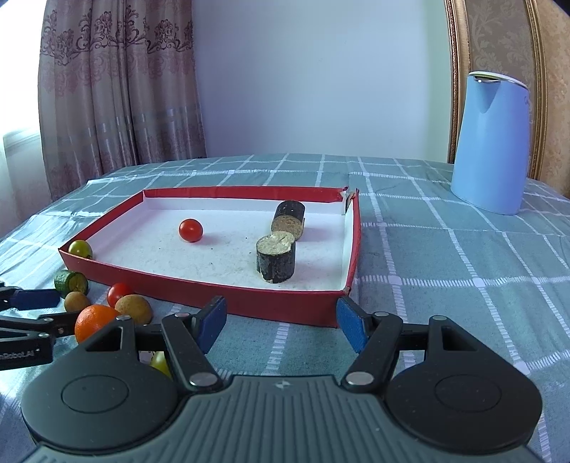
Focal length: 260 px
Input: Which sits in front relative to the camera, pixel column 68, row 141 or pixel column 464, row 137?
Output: pixel column 464, row 137
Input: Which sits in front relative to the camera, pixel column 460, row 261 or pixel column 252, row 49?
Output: pixel column 460, row 261
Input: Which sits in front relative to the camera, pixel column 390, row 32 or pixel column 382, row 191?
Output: pixel column 382, row 191
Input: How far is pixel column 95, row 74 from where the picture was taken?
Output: about 68.4 cm
